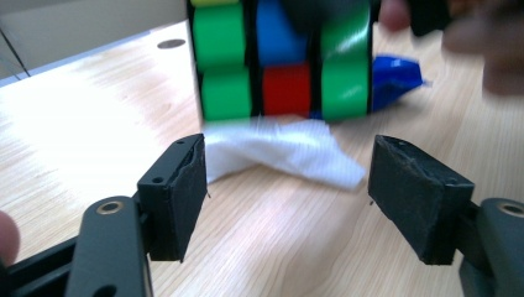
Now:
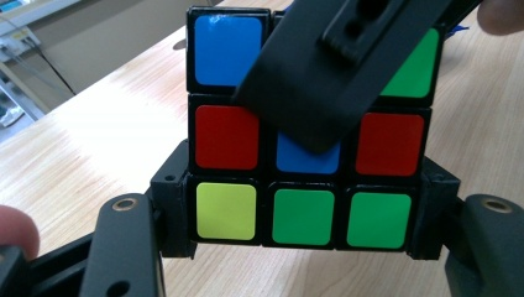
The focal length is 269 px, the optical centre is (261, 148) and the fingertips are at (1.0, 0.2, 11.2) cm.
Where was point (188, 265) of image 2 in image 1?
[163, 265]
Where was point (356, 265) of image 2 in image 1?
[328, 277]
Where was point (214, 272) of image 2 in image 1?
[191, 274]
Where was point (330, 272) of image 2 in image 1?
[305, 281]
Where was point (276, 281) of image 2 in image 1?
[253, 286]
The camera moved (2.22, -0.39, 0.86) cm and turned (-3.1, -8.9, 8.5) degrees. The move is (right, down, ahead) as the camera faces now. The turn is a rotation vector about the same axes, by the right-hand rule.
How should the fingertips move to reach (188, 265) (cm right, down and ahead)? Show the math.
Same point in image 1: (163, 265)
Lens distortion: small
Corrected for the turn = (163, 265) rotated by (3.1, 8.9, -8.5) degrees = (226, 253)
Parallax in x = 226 − 188 = 38 px
Pixels from centre = 226 − 261 = -35 px
Depth = (focal length × move right − pixels from centre × move ahead) ÷ parallax = (269 × 2.22 − (-35) × 0.86) ÷ 38 = (597.18 − (-30.1)) ÷ 38 = 627.28 ÷ 38 = 16.5 cm
Right of the camera = (x − centre x) × depth ÷ focal length = (188 − 261) × 16.5 ÷ 269 = -4.5 cm
Down from the camera = (y − centre y) × depth ÷ focal length = (265 − 148) × 16.5 ÷ 269 = 7.2 cm
Offset = (right, down, depth) − fingertips = (-4.5, 7.2, 16.5) − (1.0, 0.2, 11.2) = (-5.5, 7.0, 5.3) cm
Would closing now pinch that exact spot? no
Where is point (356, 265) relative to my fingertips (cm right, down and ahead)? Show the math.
Same point in image 1: (328, 277)
Lens distortion: small
Corrected for the turn = (328, 277) rotated by (3.1, 8.9, -8.5) degrees = (391, 252)
Parallax in x = 391 − 356 = 35 px
Pixels from centre = 391 − 261 = 130 px
Depth = (focal length × move right − pixels from centre × move ahead) ÷ parallax = (269 × 2.22 − 130 × 0.86) ÷ 35 = (597.18 − 111.8) ÷ 35 = 485.38 ÷ 35 = 13.9 cm
Right of the camera = (x − centre x) × depth ÷ focal length = (356 − 261) × 13.9 ÷ 269 = 4.9 cm
Down from the camera = (y − centre y) × depth ÷ focal length = (265 − 148) × 13.9 ÷ 269 = 6.0 cm
Offset = (right, down, depth) − fingertips = (4.9, 6.0, 13.9) − (1.0, 0.2, 11.2) = (3.9, 5.8, 2.7) cm
Would closing now pinch that exact spot? no
